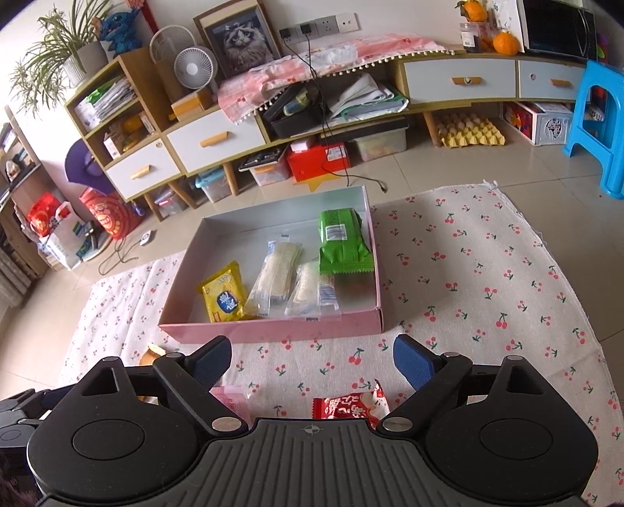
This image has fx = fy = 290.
**box visible?**
yes

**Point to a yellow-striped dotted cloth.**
yellow-striped dotted cloth not found

**Point to any cloth, then give the depth in centimetres.**
(488, 273), 27 cm

